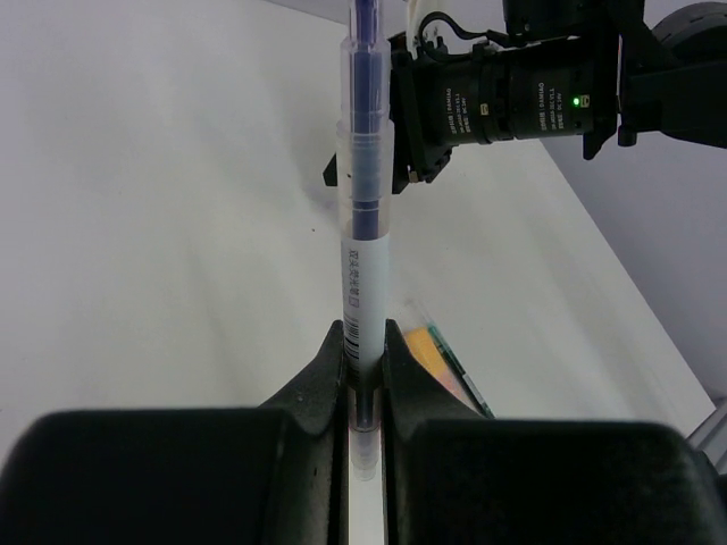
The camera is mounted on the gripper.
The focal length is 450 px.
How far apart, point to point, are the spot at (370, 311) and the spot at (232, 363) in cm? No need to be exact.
Approximately 24 centimetres.
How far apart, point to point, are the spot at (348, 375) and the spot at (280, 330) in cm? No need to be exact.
Approximately 24 centimetres.
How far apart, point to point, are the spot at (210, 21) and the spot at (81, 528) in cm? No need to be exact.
Approximately 57 centimetres.
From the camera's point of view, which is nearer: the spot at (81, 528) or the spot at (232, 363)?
The spot at (81, 528).
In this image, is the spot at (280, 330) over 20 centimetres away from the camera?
Yes.
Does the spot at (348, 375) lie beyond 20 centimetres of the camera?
No.
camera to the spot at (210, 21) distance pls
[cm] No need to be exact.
Approximately 49 centimetres.
